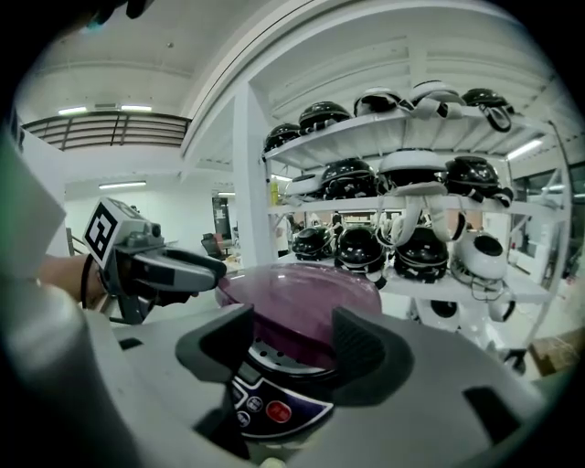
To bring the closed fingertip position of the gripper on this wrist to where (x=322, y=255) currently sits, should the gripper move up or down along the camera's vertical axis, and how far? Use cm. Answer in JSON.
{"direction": "down", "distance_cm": 9.9}

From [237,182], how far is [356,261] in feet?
3.432

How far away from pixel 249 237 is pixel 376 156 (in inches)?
48.54

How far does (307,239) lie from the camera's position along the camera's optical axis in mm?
1061

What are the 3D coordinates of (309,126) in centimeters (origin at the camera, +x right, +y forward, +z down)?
(9.1, 66.2, -62.0)

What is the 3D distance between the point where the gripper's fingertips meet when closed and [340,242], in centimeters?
82.8

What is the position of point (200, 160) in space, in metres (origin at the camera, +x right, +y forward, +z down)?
(-2.129, 2.585, -1.728)

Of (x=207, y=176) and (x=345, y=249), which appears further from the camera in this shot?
(x=207, y=176)

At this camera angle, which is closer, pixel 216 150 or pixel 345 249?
pixel 345 249

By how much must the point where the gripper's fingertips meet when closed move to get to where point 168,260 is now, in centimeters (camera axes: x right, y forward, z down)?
(-13.6, 1.8, -2.5)

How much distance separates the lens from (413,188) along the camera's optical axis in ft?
1.407

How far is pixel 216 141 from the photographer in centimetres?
173.6

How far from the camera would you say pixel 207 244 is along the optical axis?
11.099ft

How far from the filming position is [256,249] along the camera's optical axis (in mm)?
1035

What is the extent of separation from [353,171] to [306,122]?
394 mm

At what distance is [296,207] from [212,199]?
4215 millimetres

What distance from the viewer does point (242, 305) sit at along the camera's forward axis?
0.083 metres

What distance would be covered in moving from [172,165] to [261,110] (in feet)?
9.006

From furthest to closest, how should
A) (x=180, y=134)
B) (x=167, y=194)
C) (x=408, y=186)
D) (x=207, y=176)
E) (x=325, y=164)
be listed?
(x=207, y=176) > (x=167, y=194) > (x=180, y=134) > (x=325, y=164) > (x=408, y=186)

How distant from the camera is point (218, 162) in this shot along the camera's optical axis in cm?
295.2

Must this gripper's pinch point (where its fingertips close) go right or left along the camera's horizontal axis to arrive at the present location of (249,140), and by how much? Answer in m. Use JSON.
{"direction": "left", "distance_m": 0.332}

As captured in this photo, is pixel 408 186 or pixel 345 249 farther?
pixel 345 249

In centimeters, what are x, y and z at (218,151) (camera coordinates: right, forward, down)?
(-159.3, 247.0, -180.5)

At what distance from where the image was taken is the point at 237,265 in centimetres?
177.8

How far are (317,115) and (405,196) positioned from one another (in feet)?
1.995

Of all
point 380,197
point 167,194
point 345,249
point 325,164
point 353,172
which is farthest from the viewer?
point 167,194

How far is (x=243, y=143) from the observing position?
0.919 metres
